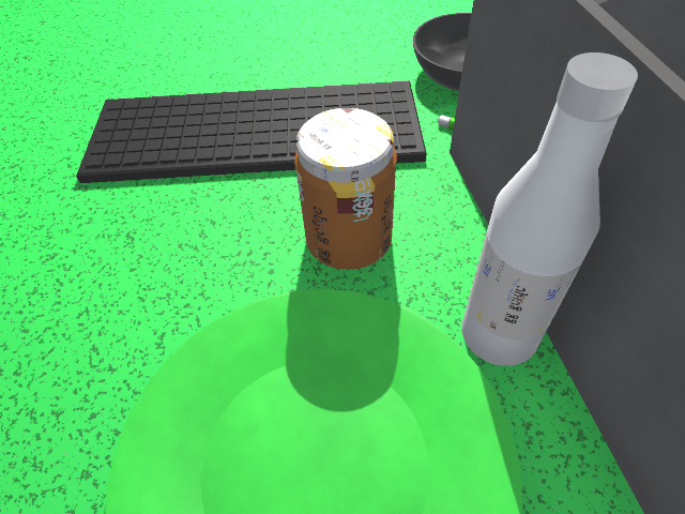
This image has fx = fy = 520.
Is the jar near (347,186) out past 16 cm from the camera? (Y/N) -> Y
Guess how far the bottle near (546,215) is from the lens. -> 28.1 cm
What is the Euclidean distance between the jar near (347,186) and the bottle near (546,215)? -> 14.8 cm
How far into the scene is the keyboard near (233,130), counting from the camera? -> 56.1 cm
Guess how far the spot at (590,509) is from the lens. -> 33.4 cm
